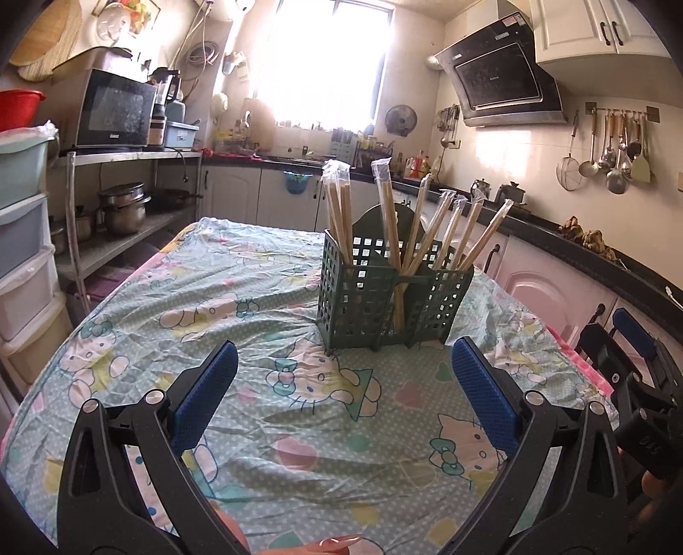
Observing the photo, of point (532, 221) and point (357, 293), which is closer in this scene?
point (357, 293)

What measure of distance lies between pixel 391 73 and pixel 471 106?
3.162 feet

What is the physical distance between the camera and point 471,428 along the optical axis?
0.200 m

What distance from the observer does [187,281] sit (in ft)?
1.185

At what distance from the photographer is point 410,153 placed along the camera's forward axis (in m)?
2.162

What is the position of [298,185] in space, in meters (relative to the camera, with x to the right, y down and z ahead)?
(-0.269, -0.550, 1.606)

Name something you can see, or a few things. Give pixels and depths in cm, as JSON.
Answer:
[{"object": "green utensil basket", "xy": [393, 295], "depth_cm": 28.5}, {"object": "worktop", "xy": [256, 299], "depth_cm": 34.9}]

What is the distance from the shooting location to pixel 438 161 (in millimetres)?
1855

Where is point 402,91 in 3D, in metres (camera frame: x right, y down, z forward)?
(0.570, -1.663, 1.966)

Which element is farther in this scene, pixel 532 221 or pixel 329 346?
pixel 532 221

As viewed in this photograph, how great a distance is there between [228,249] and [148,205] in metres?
1.222

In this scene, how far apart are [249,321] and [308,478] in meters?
0.198

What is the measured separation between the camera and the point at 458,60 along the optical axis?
115.4 centimetres

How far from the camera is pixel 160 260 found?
408mm

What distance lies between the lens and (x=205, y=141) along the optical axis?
1.671 metres

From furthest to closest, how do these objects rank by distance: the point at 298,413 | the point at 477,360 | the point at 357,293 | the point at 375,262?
the point at 375,262
the point at 357,293
the point at 298,413
the point at 477,360

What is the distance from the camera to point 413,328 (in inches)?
12.45

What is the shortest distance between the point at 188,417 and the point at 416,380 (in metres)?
0.250
